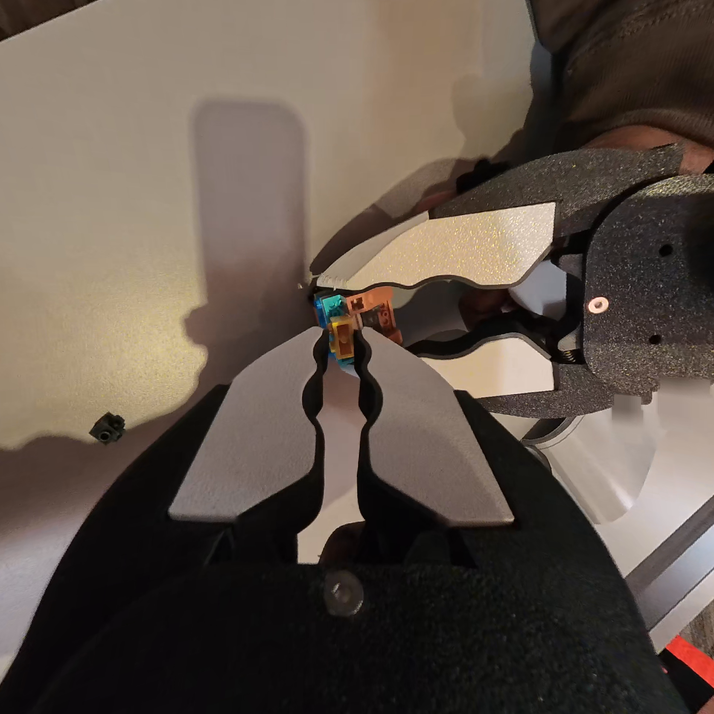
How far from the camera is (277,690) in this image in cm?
4.1

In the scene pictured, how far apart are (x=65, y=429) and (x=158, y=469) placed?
0.418ft

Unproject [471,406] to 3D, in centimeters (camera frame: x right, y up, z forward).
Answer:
(3.0, -1.3, 9.2)

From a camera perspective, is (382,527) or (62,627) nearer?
(62,627)

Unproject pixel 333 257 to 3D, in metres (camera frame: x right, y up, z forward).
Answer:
(-0.013, 0.054, 0.182)

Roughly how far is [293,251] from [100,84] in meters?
0.10

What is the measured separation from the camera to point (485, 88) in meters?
0.19

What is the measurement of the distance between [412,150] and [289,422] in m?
0.17

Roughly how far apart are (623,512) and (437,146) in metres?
0.33

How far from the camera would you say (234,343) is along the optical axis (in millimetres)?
174

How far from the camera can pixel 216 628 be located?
0.05m

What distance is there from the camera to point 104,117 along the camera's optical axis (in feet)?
0.44

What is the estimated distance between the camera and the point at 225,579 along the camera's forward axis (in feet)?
0.17

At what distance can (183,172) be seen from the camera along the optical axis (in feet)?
0.49

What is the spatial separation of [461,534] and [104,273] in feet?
0.56

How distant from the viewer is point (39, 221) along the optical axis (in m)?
0.13

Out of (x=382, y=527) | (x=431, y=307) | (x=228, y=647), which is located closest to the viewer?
(x=228, y=647)

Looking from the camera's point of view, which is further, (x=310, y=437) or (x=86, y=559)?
(x=310, y=437)

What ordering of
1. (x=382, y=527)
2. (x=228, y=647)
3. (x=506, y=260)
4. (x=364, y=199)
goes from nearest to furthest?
(x=228, y=647) < (x=382, y=527) < (x=506, y=260) < (x=364, y=199)

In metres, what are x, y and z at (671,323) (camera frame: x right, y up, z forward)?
(0.106, 0.012, 0.121)

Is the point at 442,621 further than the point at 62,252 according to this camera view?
No

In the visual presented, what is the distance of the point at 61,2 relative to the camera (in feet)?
0.43

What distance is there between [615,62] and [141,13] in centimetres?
20.3
